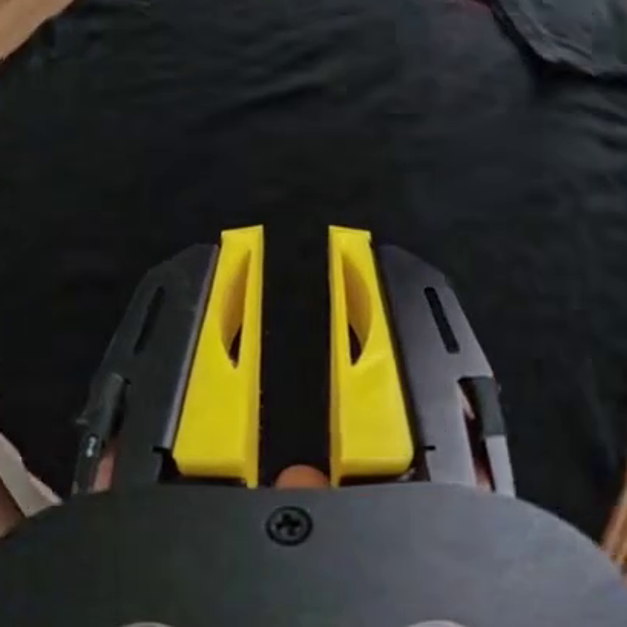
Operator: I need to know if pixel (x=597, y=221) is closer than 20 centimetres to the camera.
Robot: no
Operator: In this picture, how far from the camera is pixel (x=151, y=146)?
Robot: approx. 37.3 centimetres
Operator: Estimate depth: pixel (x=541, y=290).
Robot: approx. 29.9 centimetres
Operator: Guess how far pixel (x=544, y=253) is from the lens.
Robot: approx. 30.8 centimetres
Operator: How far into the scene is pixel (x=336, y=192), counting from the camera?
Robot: approx. 34.4 centimetres
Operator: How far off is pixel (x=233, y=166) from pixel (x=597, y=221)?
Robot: approx. 31.6 centimetres
